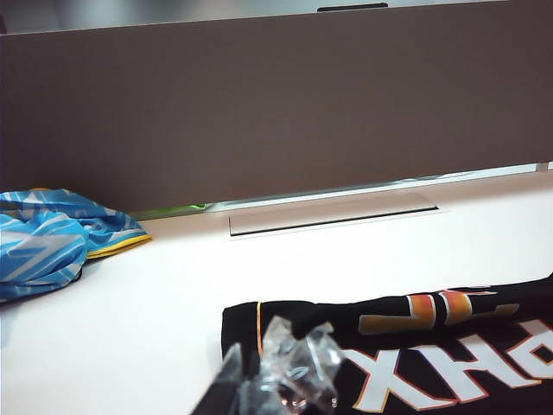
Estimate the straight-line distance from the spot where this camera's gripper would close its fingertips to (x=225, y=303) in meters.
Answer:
0.386

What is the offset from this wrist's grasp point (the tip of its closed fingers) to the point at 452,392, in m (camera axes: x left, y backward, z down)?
(-0.142, -0.216, 0.107)

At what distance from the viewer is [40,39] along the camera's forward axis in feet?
2.023

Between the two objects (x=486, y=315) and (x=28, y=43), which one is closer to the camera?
(x=486, y=315)

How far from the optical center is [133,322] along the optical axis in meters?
0.451

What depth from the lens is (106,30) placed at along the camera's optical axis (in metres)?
0.626

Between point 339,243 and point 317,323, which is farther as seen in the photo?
point 339,243

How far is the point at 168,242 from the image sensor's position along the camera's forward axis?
25.83 inches

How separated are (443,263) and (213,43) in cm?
49.6

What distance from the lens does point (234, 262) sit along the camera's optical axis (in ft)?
1.862

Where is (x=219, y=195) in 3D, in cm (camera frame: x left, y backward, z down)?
(12.7, -76.8, -2.5)

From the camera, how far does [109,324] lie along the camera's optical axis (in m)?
0.449

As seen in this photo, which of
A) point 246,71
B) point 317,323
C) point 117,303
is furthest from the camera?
point 246,71

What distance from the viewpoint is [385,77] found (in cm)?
71.9

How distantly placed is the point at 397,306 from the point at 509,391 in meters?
0.105

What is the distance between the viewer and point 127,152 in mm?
706

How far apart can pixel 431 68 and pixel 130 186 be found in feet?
1.962

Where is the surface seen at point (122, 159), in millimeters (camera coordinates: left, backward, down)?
(291, -710, -88)

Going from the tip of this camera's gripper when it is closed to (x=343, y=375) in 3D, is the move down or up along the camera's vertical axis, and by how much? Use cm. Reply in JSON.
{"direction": "down", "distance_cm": 10.3}

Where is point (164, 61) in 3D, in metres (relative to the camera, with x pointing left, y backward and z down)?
(0.199, -0.657, -0.245)

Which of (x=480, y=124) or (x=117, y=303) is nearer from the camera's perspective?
(x=117, y=303)

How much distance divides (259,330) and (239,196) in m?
0.428

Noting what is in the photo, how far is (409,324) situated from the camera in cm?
36.8

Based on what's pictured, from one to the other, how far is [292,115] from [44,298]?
0.485 m

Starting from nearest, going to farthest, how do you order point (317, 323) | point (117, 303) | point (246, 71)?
1. point (317, 323)
2. point (117, 303)
3. point (246, 71)

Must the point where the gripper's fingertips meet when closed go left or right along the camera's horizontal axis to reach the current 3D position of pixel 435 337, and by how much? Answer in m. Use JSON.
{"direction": "right", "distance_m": 0.151}

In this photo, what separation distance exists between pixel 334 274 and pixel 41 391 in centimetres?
33.6
